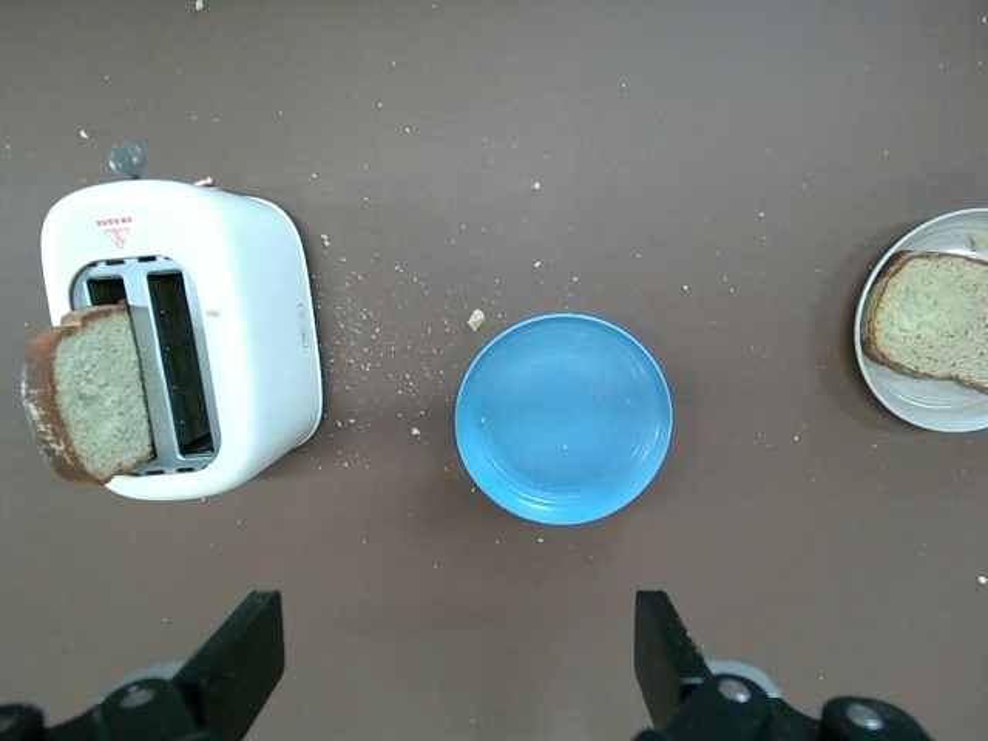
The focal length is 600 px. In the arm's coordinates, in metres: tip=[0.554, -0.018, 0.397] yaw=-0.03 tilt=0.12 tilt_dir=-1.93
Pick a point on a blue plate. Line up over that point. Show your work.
Blue plate: at (564, 402)
Where the gripper would land: (503, 361)
Error right in the image ≈ 0.055 m
Error up in the image ≈ -0.041 m
Image right, in the arm's axes = (cos(yaw), sin(yaw)) = (cos(-0.03), sin(-0.03)) = (1.000, -0.030)
Image up, in the arm's axes = (-sin(yaw), cos(yaw)) = (0.030, 1.000)
Move = error right × image right + error up × image up = 0.055 × (1.000, -0.030) + (-0.041) × (0.030, 1.000) = (0.054, -0.043) m
New position = tip + move = (0.554, -0.018) + (0.054, -0.043) = (0.608, -0.061) m
Length of the move = √(0.054² + (-0.043)²) = 0.069 m
Lined up already (within 0.02 m)? 0.069 ≥ 0.02, so no
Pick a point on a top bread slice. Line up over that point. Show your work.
Top bread slice: at (84, 400)
Where the gripper would land: (503, 361)
Error right in the image ≈ -0.247 m
Error up in the image ≈ 0.014 m, after correcting for the viewing angle (in raw pixels, the point is below the landing spot)
Image right, in the arm's axes = (cos(yaw), sin(yaw)) = (cos(-0.03), sin(-0.03)) = (1.000, -0.030)
Image up, in the arm's axes = (-sin(yaw), cos(yaw)) = (0.030, 1.000)
Move = error right × image right + error up × image up = -0.247 × (1.000, -0.030) + 0.014 × (0.030, 1.000) = (-0.247, 0.021) m
New position = tip + move = (0.554, -0.018) + (-0.247, 0.021) = (0.307, 0.003) m
Length of the move = √((-0.247)² + 0.021²) = 0.248 m
Lined up already (within 0.02 m)? 0.248 ≥ 0.02, so no
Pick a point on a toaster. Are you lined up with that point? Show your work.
Toaster: at (207, 269)
Where the gripper would land: (503, 361)
Error right in the image ≈ -0.189 m
Error up in the image ≈ 0.089 m
Image right, in the arm's axes = (cos(yaw), sin(yaw)) = (cos(-0.03), sin(-0.03)) = (1.000, -0.030)
Image up, in the arm's axes = (-sin(yaw), cos(yaw)) = (0.030, 1.000)
Move = error right × image right + error up × image up = -0.189 × (1.000, -0.030) + 0.089 × (0.030, 1.000) = (-0.186, 0.095) m
New position = tip + move = (0.554, -0.018) + (-0.186, 0.095) = (0.368, 0.077) m
Length of the move = √((-0.186)² + 0.095²) = 0.209 m
Lined up (within 0.02 m)? 0.209 ≥ 0.02, so no
